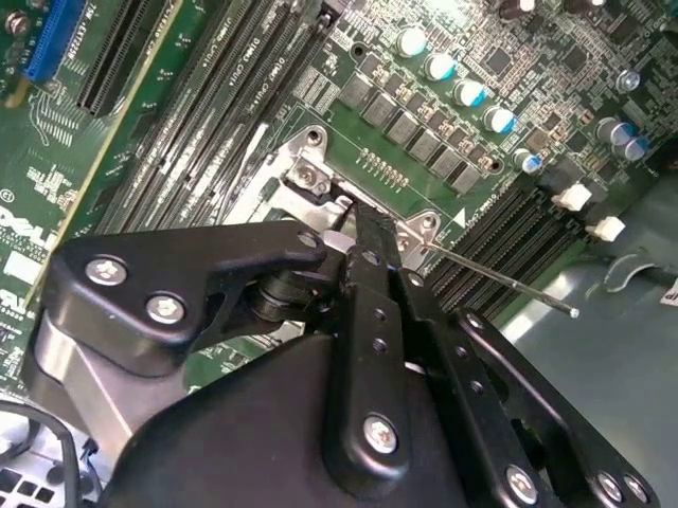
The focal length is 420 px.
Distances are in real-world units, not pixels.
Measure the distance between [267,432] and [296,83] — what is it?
0.393 ft

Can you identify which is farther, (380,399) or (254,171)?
(254,171)

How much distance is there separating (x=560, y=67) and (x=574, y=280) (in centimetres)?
8.8

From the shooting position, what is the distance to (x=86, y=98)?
138 millimetres

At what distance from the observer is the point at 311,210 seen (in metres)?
0.161

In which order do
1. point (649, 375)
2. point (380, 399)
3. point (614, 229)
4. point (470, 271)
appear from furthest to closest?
point (470, 271) → point (614, 229) → point (649, 375) → point (380, 399)

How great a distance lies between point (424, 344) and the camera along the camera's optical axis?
10.0cm

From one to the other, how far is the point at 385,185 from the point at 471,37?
0.194ft

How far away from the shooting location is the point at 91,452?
202 mm

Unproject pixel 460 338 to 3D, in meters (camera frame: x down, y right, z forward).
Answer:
(0.021, 0.030, 0.102)

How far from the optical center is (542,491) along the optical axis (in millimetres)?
67

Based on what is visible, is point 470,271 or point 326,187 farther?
point 470,271

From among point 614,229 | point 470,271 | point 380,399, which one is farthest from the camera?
point 470,271

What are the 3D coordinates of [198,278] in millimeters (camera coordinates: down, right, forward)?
(5, -26, 80)

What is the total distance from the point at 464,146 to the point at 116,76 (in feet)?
0.410

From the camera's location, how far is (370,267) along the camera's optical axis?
121 millimetres

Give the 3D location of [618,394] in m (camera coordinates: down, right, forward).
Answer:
(0.048, 0.094, 0.139)

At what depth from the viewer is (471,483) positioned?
0.223 ft

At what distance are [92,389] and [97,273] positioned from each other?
0.019 metres

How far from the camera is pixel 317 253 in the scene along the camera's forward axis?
112mm

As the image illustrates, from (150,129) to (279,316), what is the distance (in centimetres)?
8.9

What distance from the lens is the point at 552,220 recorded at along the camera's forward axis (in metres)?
0.169

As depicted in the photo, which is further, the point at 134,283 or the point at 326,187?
the point at 326,187
